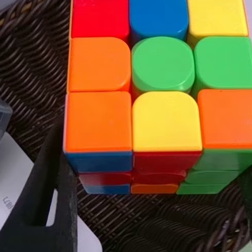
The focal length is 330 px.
Determine whether the cube at (163, 87) is located at a distance greater than 20 centimetres from the camera. Reply YES or NO. NO
what depth is point (209, 166) at
Round it. 11 centimetres
camera to point (106, 238) distance pls
Round it. 26 centimetres
Camera distance of point (29, 48)? Round it. 24 centimetres
10 centimetres: is point (190, 213) farther than that from the camera? Reply YES or NO. YES
Find the depth of point (138, 171). Round it. 11 centimetres
In this picture, how far from the camera is point (118, 70)? Round it. 10 centimetres
Could you tell me how far apart point (29, 48) and the cube at (163, 87) really are? Round it. 16 centimetres
